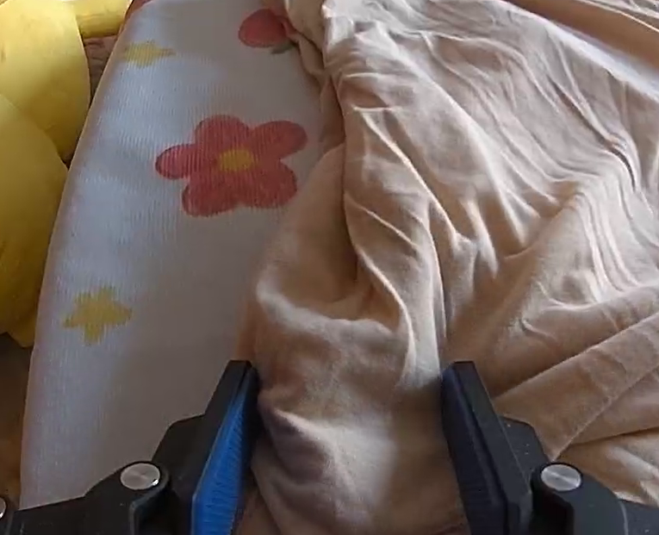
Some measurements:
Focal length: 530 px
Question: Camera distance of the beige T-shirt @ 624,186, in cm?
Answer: 15.3 cm

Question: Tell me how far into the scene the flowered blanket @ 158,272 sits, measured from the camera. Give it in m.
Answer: 0.152 m

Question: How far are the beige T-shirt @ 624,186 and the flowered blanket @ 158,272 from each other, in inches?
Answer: 5.8 in

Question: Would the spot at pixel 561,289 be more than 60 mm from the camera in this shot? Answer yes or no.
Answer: Yes

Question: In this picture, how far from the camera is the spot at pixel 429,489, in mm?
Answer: 99 mm

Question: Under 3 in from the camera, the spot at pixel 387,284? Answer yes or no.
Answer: No

